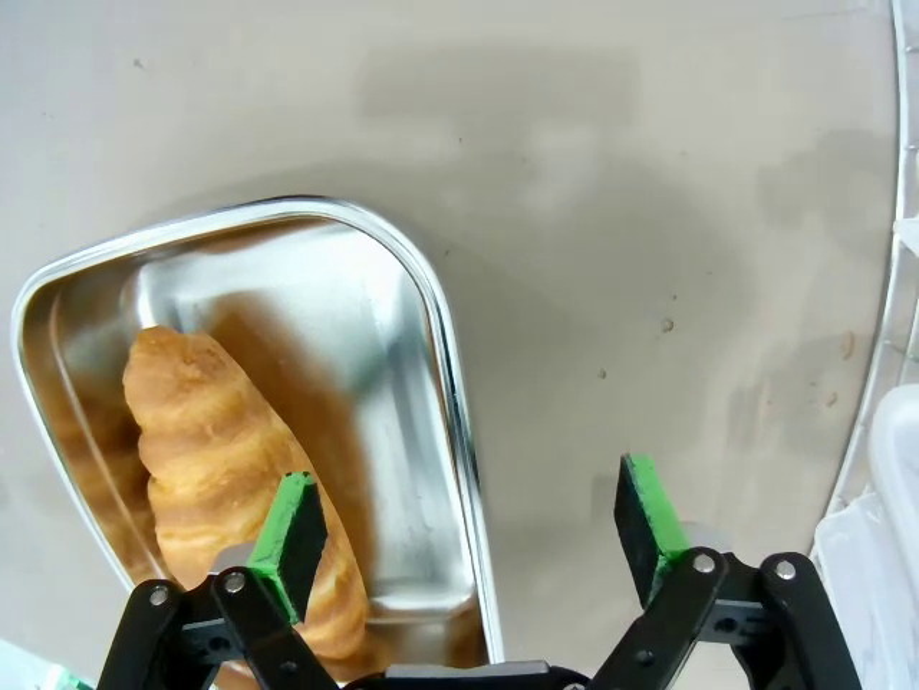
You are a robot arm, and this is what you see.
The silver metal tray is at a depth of 16 cm.
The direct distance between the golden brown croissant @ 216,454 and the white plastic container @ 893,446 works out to 19 cm.
